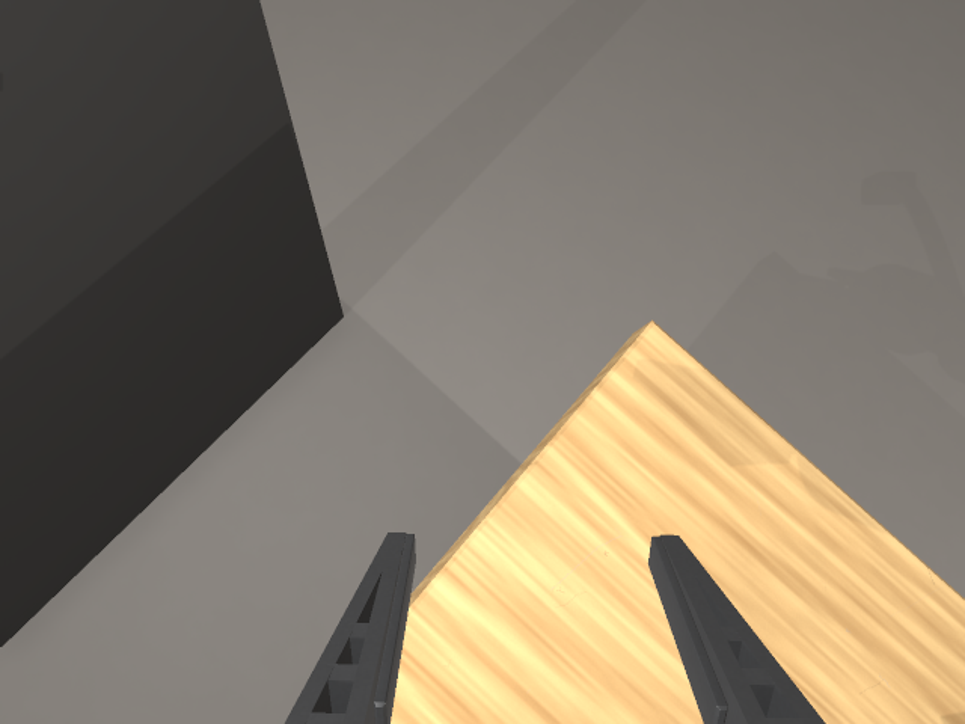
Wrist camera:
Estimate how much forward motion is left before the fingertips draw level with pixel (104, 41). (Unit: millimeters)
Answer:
Pixel (104, 41): 245 mm.
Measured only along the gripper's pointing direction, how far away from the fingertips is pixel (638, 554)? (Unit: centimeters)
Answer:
Pixel (638, 554): 12.5 cm.
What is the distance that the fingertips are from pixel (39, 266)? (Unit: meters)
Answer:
Close to 0.405 m.
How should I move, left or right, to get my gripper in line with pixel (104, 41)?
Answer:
The answer is left.
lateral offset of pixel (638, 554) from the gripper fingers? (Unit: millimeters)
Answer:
From here, 62 mm right.
